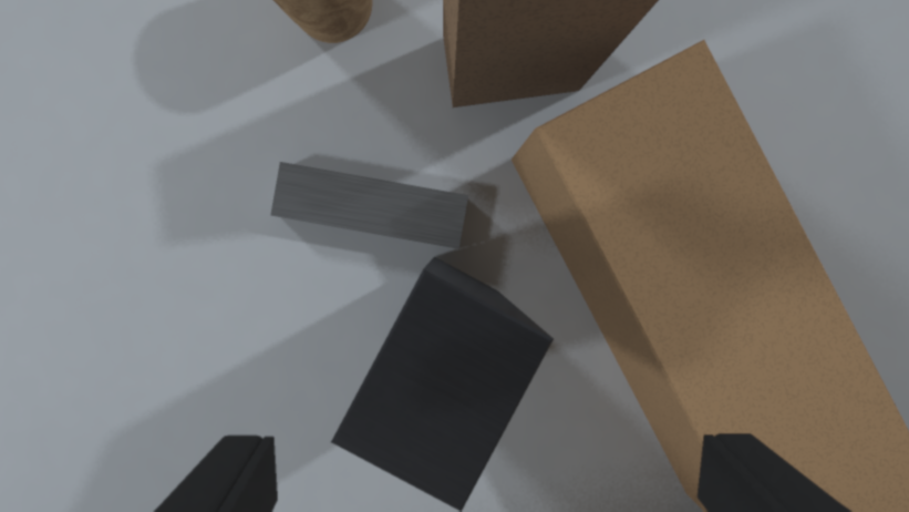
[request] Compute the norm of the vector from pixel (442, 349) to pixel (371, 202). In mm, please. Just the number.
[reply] 130
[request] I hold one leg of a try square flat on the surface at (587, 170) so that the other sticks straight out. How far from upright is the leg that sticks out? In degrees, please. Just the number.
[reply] 0
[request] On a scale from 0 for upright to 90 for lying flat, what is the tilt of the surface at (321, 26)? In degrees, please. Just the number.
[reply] 6
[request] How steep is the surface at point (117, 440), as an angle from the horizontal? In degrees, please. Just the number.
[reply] 0
